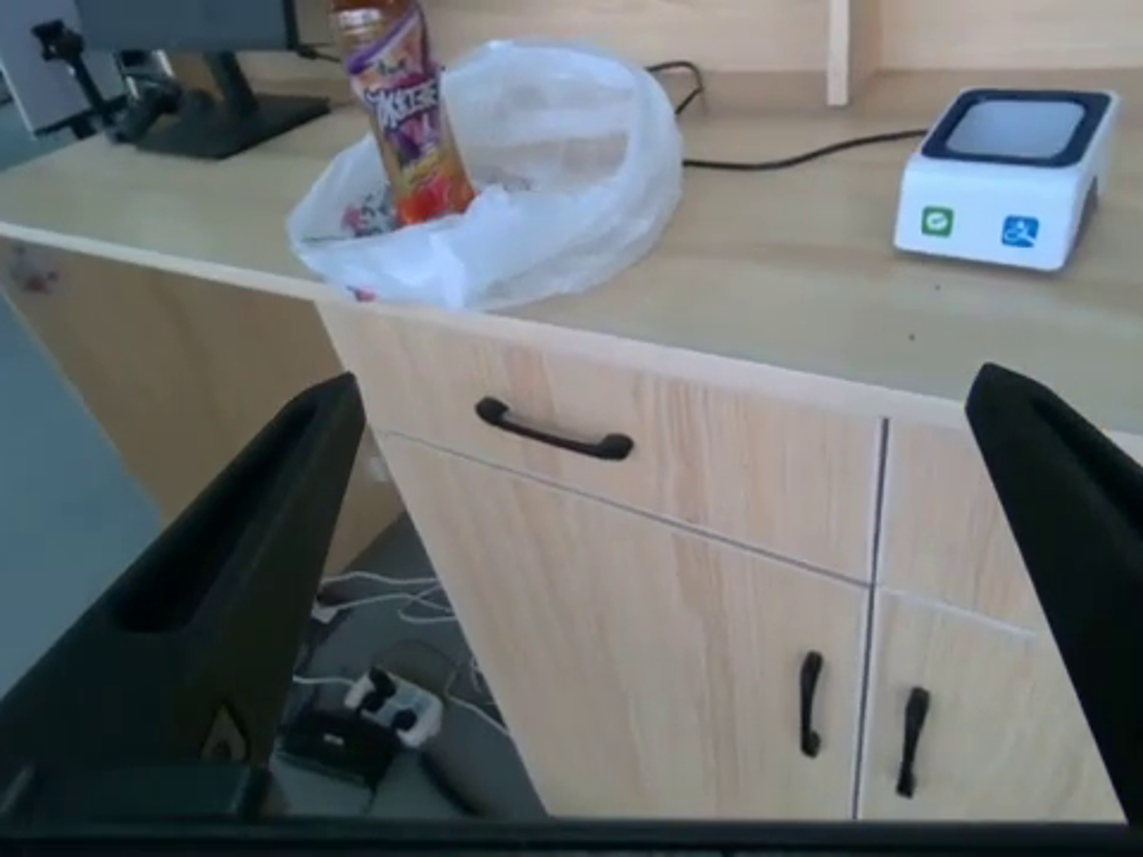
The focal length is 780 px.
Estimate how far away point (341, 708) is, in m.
1.38
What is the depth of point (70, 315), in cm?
112.2
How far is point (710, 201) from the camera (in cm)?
58.5
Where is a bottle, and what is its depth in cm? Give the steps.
Pixel: (396, 94)
Opposite edges: (371, 114), (439, 94)
Span in pixels = √((439 − 371)² + (114 − 94)²) = 71 px
Real span ≈ 4.7 cm
Distance from the camera = focal length × real span ÷ span in pixels = 780 × 4.7 ÷ 71 = 51.6 cm
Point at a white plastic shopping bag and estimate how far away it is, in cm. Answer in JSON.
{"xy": [560, 115], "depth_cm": 67.2}
